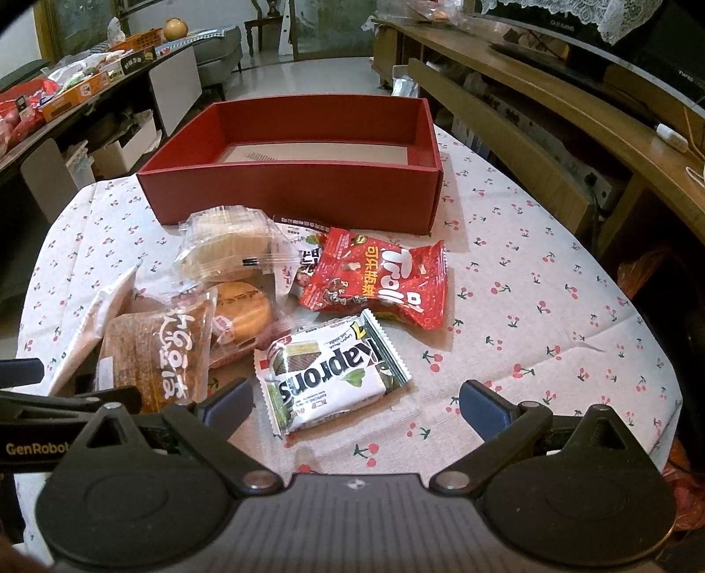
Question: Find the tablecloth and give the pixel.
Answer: (551, 287)

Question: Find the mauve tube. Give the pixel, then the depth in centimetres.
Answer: This photo doesn't show any mauve tube.

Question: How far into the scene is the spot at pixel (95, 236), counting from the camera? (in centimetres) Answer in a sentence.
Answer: From where the picture was taken, the spot at pixel (95, 236) is about 30.2 cm away.

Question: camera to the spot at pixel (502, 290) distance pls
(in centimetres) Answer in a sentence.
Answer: As far as I can tell, the spot at pixel (502, 290) is 25.0 cm from the camera.

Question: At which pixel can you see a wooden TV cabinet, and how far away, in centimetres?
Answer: (572, 110), 24.5 cm

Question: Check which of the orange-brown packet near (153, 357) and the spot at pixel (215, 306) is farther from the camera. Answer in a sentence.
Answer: Comparing the orange-brown packet near (153, 357) with the spot at pixel (215, 306), the object at greater depth is the spot at pixel (215, 306).

